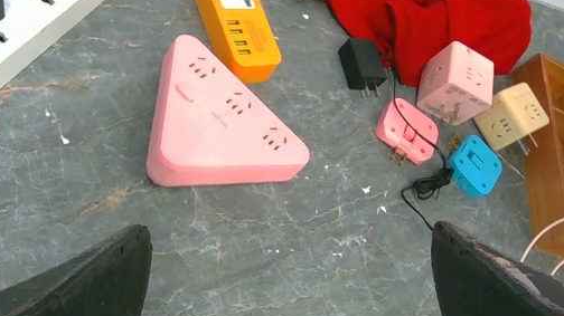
Do you know how wide the plug near (365, 73) is, in centimetres? Use a full sentence.
=> The real-world width of the plug near (365, 73) is close to 4.1 centimetres.
Camera-to-plug near (365, 73) range, in centimetres? Use a full sentence.
=> Along the camera's viewing axis, the plug near (365, 73) is 49.5 centimetres out.
Along the viewing direction, how far away is the pink adapter near (223, 142), in centimetres? Use a full sentence.
=> Looking through the camera, the pink adapter near (223, 142) is about 37.0 centimetres away.
Next, the distance between the plug near (365, 73) and the pink adapter near (223, 142). I need it in centimetres. Use a full sentence.
=> The pink adapter near (223, 142) lies at a distance from the plug near (365, 73) of about 19.4 centimetres.
